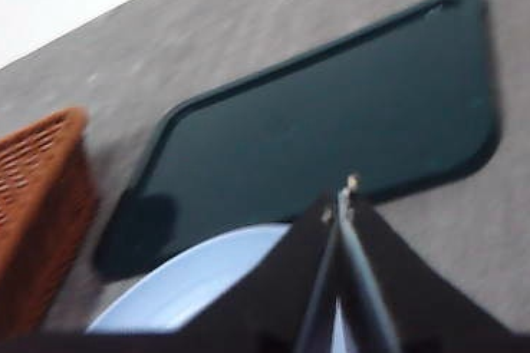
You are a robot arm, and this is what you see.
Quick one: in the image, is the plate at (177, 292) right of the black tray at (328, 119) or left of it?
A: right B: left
B
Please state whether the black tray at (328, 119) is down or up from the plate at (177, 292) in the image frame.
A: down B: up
B
